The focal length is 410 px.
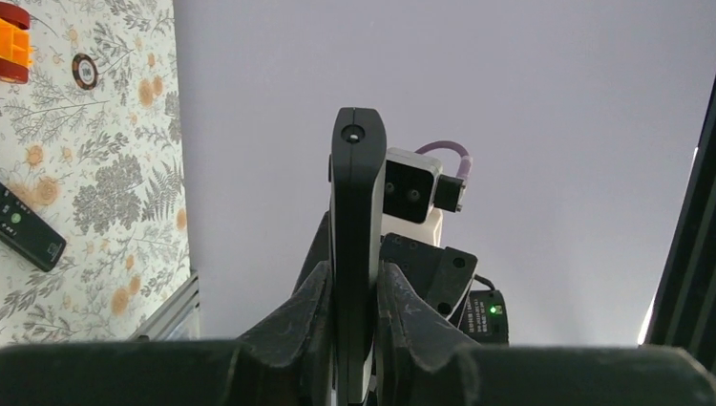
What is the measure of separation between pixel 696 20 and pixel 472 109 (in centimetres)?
39.4

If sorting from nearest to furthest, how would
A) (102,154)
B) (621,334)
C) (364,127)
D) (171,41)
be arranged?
(364,127), (102,154), (171,41), (621,334)

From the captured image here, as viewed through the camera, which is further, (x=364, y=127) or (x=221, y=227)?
(x=221, y=227)

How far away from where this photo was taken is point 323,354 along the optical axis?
78mm

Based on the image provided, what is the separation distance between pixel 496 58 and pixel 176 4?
56.4 centimetres

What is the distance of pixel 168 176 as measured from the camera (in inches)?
27.63

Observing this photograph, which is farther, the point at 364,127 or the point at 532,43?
the point at 532,43

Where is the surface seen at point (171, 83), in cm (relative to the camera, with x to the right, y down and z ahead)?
(-31.4, -20.1, 70.1)

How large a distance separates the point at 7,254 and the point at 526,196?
759 mm

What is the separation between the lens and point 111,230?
0.548m

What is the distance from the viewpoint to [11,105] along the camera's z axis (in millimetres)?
389

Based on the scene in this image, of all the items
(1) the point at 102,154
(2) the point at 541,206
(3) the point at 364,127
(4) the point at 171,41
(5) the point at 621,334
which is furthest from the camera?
(5) the point at 621,334

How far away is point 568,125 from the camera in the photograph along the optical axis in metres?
0.737

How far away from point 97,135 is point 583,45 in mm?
760

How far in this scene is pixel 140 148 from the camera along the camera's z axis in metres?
0.612

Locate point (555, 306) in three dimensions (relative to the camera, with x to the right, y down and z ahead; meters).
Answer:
(0.406, 0.213, 0.827)

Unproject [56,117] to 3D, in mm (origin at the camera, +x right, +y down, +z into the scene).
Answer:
(-321, -91, 443)

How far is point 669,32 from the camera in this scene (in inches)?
27.15

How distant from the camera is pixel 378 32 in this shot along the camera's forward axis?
28.38 inches

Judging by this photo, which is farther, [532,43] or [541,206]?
[541,206]

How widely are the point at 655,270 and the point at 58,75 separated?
3.329ft

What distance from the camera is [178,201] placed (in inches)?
29.30

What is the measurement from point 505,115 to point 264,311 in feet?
2.020
